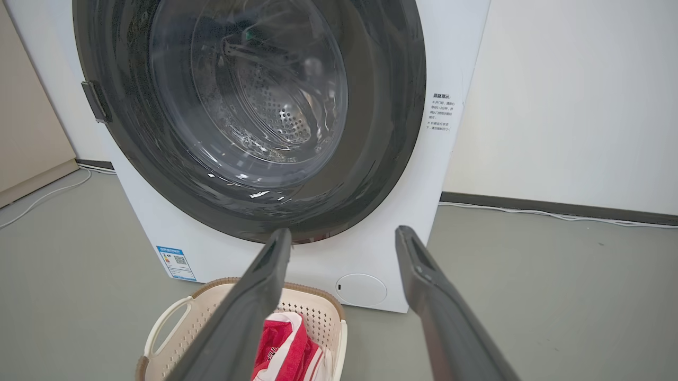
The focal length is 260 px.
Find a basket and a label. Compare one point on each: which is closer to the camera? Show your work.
Basket: at (304, 300), depth: about 51.8 cm
Label: at (441, 111), depth: about 36.4 cm
Depths: 36.4 < 51.8
Closer to the camera: label
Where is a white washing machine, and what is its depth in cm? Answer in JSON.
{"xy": [276, 105], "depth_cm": 43.3}
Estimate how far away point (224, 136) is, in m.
0.465
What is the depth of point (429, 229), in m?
0.471
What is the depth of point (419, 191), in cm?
43.5
